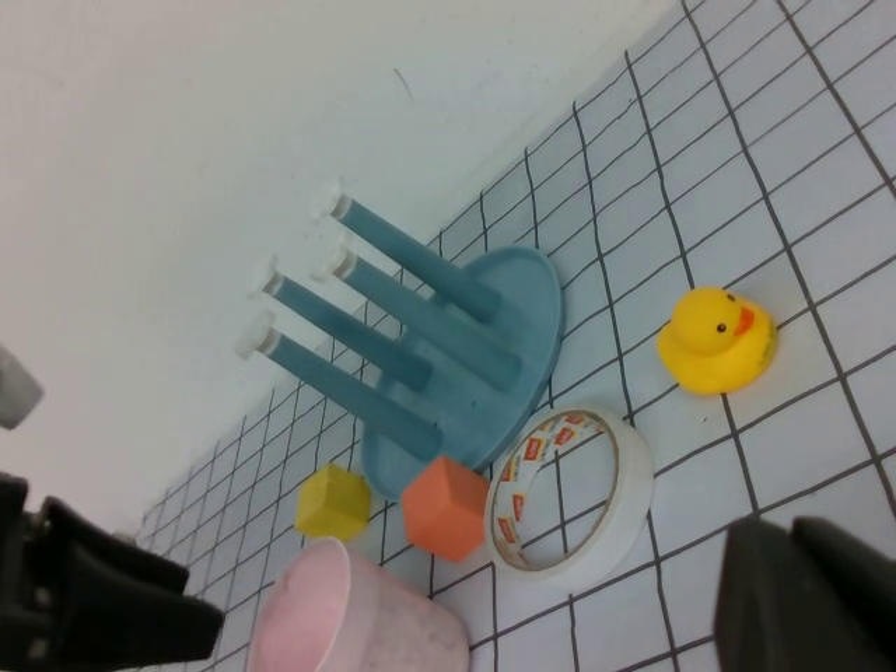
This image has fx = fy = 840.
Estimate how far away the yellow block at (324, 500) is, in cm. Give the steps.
True size ≈ 4.2 cm
Edges: (299, 498), (368, 504)
Size in the image = √((368 - 299)² + (504 - 498)²) = 69 px
Depth = focal length · true size / size in the image = 840 · 4.2 / 69 = 51.1 cm
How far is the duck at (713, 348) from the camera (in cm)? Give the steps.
True size ≈ 4.3 cm
Edges: (692, 392), (740, 297)
Size in the image = √((740 - 692)² + (392 - 297)²) = 106 px
Depth = focal length · true size / size in the image = 840 · 4.3 / 106 = 34.1 cm
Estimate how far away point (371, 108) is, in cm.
55.2
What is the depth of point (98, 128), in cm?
54.9
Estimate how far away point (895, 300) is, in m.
0.308
